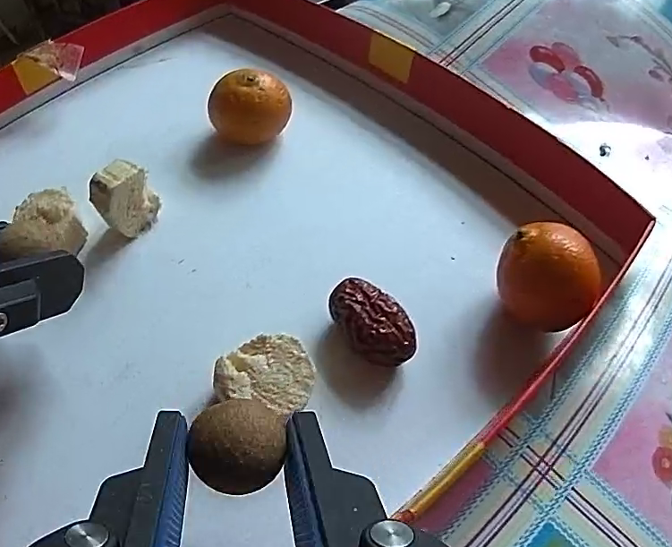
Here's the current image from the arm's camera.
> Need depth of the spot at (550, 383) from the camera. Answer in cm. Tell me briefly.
The spot at (550, 383) sits about 17.2 centimeters away.
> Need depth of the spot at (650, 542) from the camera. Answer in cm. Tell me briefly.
The spot at (650, 542) sits about 13.7 centimeters away.
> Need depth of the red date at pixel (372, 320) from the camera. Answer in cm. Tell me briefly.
The red date at pixel (372, 320) sits about 15.9 centimeters away.
